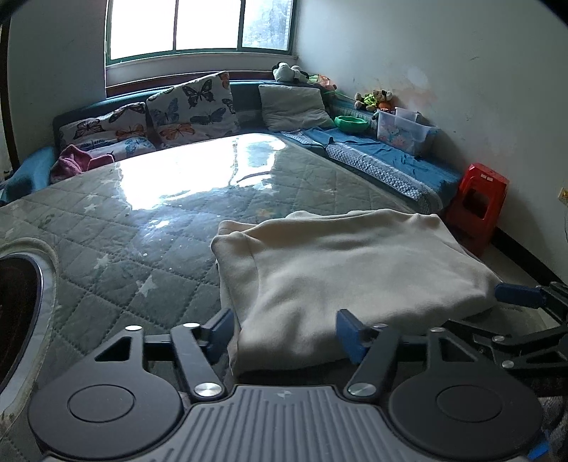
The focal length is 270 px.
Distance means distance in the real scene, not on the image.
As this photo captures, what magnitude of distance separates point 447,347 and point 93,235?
34.4 cm

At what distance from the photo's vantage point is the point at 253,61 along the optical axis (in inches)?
87.72

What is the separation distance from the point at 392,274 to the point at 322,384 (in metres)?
0.109

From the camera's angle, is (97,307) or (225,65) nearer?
(97,307)

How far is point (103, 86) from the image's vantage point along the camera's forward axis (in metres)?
1.217

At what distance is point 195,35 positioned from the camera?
1.824 metres

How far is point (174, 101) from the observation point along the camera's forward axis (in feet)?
4.668

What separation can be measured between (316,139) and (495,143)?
1.281 meters

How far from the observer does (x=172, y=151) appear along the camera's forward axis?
0.471 m

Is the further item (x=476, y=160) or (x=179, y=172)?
(x=476, y=160)

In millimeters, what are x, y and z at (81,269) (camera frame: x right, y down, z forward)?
(-211, 20, 211)

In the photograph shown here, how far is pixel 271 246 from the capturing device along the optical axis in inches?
8.96

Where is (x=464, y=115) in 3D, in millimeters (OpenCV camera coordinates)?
(1259, -940, 1337)

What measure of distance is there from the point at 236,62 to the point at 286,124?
111.9 centimetres

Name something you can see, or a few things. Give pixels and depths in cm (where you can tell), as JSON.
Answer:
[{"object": "red stool", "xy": [476, 203], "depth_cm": 134.6}, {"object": "clear plastic box", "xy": [401, 132]}, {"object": "table", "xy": [117, 245], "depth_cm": 24.6}, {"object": "green bowl", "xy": [351, 123], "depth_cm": 179.7}]

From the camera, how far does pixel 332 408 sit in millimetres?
56

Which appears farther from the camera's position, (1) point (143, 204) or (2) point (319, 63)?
(2) point (319, 63)

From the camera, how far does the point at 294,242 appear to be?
0.772 feet
